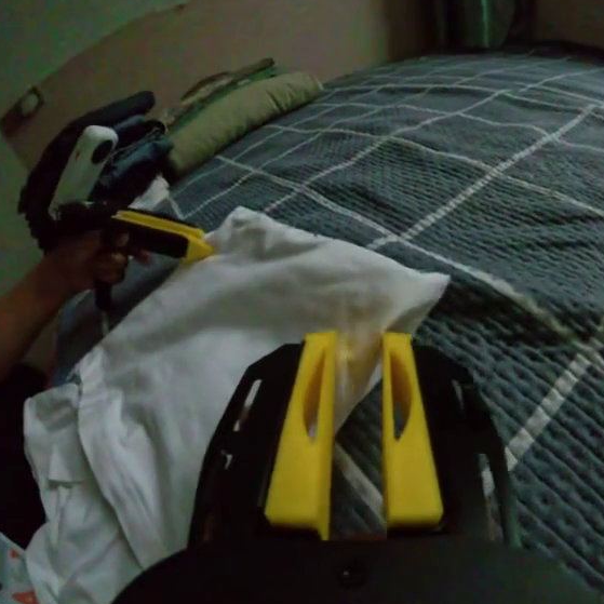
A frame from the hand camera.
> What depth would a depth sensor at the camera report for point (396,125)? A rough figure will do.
576 mm
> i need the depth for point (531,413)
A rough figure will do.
164 mm
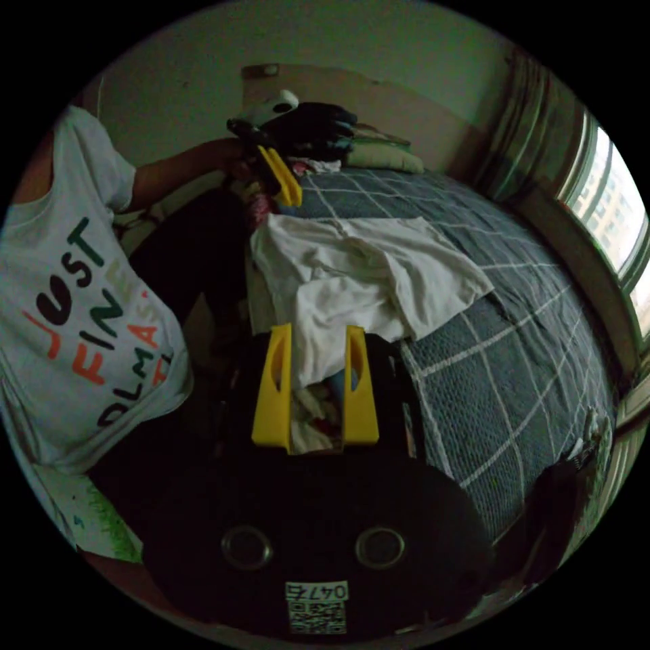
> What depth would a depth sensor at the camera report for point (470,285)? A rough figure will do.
432 mm
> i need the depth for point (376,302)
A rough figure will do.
348 mm
